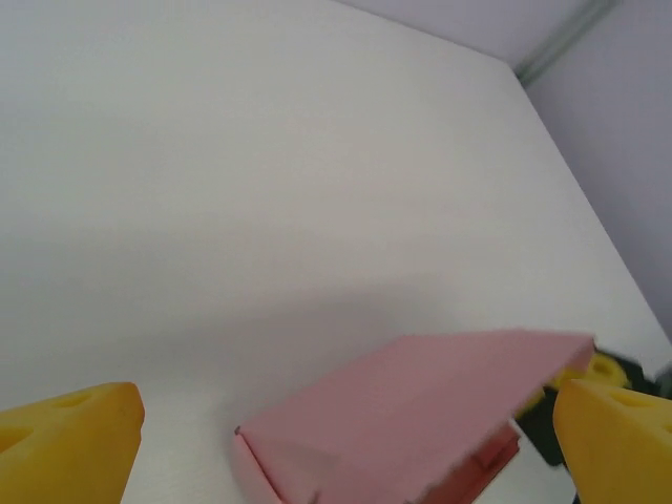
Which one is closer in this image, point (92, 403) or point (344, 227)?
point (92, 403)

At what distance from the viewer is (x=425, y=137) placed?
52.3 cm

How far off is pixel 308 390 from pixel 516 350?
13.9cm

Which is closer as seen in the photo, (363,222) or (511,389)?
(511,389)

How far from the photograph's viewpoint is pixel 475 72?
2.249 feet

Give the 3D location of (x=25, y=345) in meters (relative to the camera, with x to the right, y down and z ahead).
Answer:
(-0.172, 0.053, 0.228)

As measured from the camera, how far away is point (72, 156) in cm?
29.2

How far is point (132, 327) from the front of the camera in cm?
25.9

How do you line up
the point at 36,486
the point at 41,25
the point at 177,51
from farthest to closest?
the point at 177,51
the point at 41,25
the point at 36,486

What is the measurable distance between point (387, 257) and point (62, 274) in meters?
0.26

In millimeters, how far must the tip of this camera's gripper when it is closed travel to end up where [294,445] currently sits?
117

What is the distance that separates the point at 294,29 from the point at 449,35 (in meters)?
0.33

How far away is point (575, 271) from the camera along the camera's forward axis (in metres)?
0.54

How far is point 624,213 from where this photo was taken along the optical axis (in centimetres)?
67.9

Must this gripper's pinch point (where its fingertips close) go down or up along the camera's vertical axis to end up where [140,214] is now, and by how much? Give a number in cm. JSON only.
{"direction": "up", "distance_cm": 6.1}

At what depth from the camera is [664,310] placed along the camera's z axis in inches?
25.01

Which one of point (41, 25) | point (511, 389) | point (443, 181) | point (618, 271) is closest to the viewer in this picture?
point (511, 389)

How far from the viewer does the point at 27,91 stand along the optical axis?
11.77 inches

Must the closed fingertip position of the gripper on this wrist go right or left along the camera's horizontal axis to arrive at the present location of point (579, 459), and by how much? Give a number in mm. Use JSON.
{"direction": "right", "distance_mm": 49}

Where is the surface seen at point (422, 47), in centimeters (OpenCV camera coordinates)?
(13.9, -31.7, 63.6)

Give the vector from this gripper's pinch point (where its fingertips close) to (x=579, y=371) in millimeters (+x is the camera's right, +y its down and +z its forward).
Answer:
(119, 24, 108)

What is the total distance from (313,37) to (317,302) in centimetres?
35.3

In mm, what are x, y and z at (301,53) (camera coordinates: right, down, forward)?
(-36, -233, 481)

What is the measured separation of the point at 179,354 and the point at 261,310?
0.07 m

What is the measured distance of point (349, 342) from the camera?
32.8 cm

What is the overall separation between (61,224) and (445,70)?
0.57m

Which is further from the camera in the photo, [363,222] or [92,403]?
[363,222]
